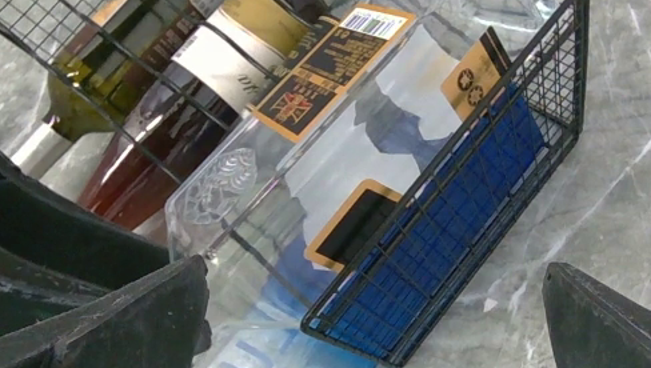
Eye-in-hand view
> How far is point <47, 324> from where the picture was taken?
104 millimetres
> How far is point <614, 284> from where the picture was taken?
332 millimetres
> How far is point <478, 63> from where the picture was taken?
247 millimetres
